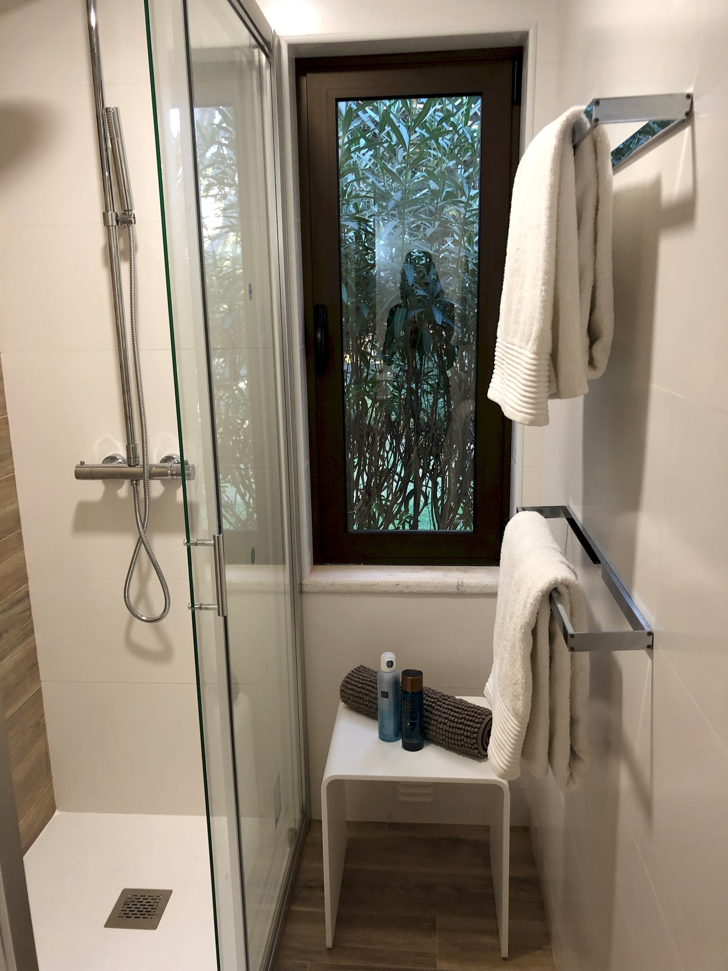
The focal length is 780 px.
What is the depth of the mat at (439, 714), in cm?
181.0
